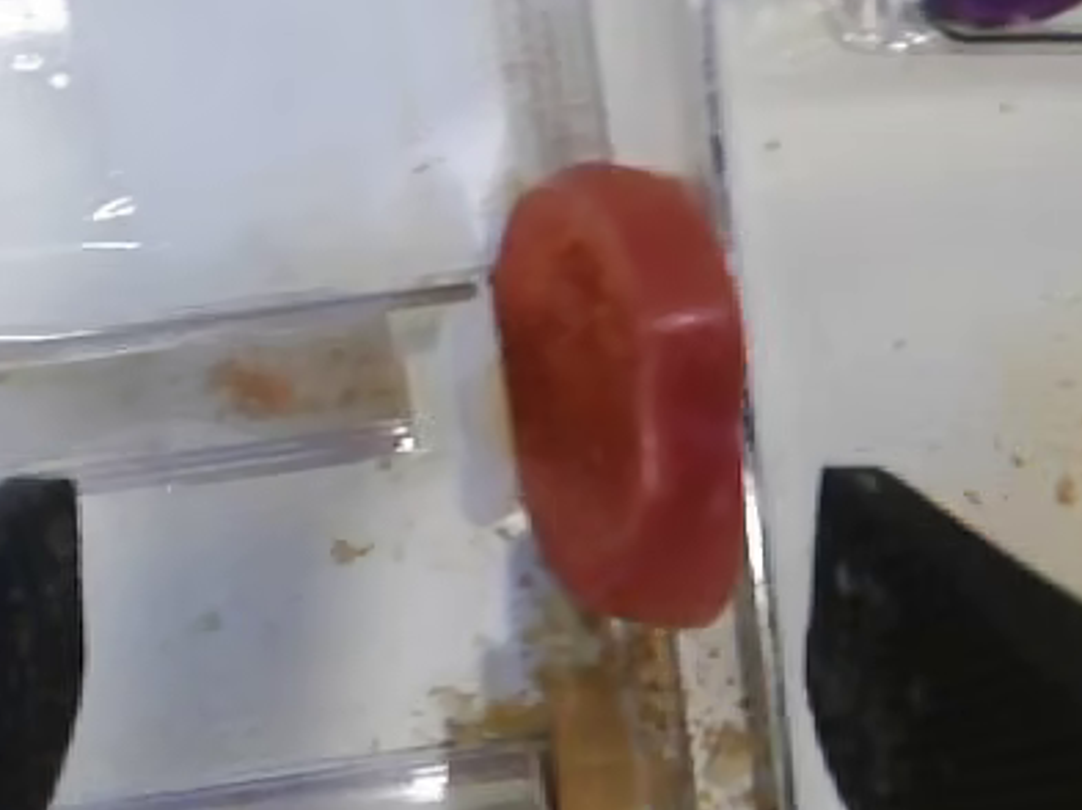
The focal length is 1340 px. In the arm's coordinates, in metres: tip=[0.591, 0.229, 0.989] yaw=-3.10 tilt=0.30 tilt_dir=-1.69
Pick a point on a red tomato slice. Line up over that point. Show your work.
Red tomato slice: pixel (620, 387)
Spot straight below the gripper: (396, 331)
Offset right in the image ~ 0.037 m
Offset up in the image ~ -0.004 m
Image right, in the arm's axes = (cos(yaw), sin(yaw)) = (cos(-3.10), sin(-3.10)) = (-0.999, -0.042)
Image up, in the arm's axes = (-sin(yaw), cos(yaw)) = (0.042, -0.999)
Move = offset right * image right + offset up * image up = 0.037 * (-0.999, -0.042) + (-0.004) * (0.042, -0.999) = (-0.037, 0.002) m
New position = tip + move = (0.591, 0.229) + (-0.037, 0.002) = (0.554, 0.231) m
Length of the move = sqrt((-0.037)**2 + 0.002**2) = 0.037 m
Lined up before moving (within 0.02 m)? 0.037 >= 0.02, so no
